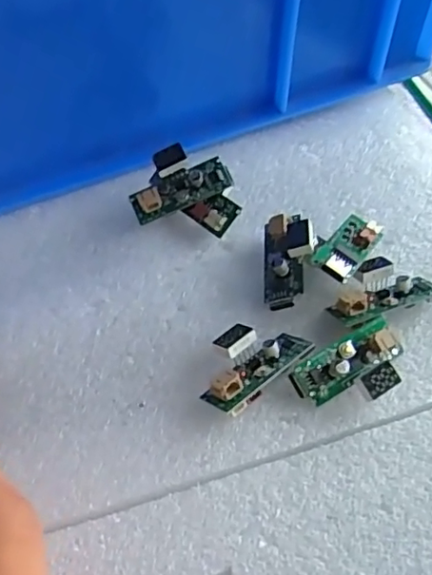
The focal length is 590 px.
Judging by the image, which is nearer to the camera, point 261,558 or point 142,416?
point 261,558

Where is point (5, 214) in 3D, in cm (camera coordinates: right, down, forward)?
(-8.4, -2.8, 23.5)

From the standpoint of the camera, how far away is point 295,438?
0.174 metres

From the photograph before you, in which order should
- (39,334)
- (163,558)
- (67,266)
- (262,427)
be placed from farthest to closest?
(67,266)
(39,334)
(262,427)
(163,558)

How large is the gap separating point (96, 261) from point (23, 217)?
0.039 m

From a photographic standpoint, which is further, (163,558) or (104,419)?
(104,419)

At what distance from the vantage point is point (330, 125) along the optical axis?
0.907 ft

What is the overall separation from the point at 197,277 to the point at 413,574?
118mm

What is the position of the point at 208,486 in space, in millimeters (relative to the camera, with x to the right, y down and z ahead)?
(-2, 57, 163)

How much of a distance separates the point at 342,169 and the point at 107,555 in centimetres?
18.0

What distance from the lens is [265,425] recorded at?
0.177 m

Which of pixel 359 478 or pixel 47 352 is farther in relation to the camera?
pixel 47 352

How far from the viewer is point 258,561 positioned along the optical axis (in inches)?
5.91

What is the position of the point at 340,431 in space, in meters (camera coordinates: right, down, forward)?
(0.037, 0.043, 0.175)

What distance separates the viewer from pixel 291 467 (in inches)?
6.59

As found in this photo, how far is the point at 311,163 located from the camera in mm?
260

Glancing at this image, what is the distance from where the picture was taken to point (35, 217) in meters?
0.238

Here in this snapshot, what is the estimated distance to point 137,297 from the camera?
20.8 cm

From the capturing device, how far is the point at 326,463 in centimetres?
16.9

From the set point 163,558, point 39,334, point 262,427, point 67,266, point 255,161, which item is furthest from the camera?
point 255,161

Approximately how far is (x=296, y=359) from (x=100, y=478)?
0.229ft

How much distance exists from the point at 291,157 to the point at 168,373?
0.393ft

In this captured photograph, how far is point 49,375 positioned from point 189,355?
1.81 inches
